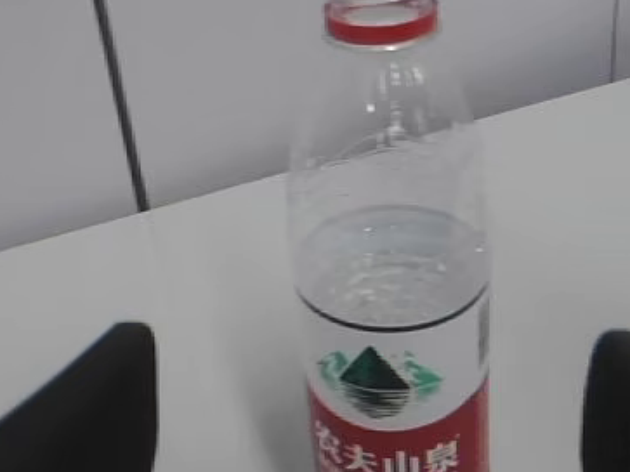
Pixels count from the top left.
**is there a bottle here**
Yep

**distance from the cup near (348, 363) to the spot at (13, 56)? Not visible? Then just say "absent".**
absent

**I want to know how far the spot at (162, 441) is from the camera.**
0.367 m

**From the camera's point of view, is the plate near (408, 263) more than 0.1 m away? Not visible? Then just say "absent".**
absent

